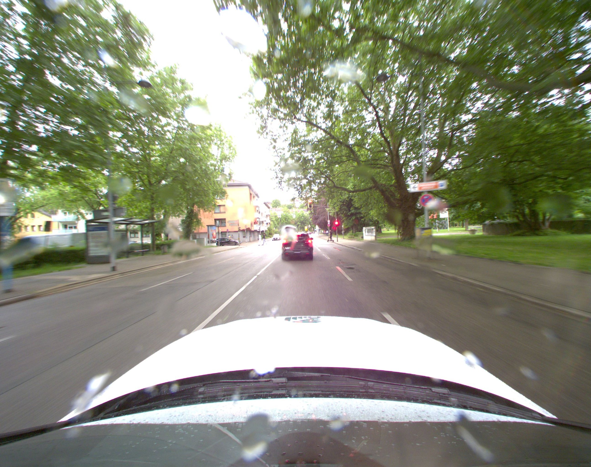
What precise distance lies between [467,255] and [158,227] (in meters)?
32.3

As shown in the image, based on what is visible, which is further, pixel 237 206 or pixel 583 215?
pixel 237 206

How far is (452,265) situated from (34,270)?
1849 centimetres

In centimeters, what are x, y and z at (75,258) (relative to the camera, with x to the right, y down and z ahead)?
(-1464, 169, 1446)

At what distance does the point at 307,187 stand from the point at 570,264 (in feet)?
78.2

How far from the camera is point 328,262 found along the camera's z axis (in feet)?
37.6

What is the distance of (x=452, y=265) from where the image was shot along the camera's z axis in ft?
28.2

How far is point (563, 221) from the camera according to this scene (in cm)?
2163

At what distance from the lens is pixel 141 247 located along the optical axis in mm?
17634

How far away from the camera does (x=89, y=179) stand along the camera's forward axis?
1316 centimetres

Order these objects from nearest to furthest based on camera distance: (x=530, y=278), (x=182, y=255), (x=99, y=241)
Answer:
(x=530, y=278)
(x=99, y=241)
(x=182, y=255)

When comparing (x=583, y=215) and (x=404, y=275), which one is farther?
(x=583, y=215)

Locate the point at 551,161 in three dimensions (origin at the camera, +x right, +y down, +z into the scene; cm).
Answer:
(1435, -400, 1260)

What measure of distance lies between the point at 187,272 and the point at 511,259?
13169 millimetres

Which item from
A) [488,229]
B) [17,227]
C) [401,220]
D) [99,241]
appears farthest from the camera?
[17,227]

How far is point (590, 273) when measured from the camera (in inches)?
237

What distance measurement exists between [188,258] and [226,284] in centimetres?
1065

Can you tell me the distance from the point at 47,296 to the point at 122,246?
13.3 m

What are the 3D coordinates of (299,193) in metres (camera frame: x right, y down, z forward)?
(-0.01, -3.96, 22.95)

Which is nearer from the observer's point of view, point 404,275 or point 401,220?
point 404,275

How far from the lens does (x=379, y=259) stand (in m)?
12.6

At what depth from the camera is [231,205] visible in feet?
149

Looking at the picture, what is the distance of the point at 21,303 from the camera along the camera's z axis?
6.02 meters
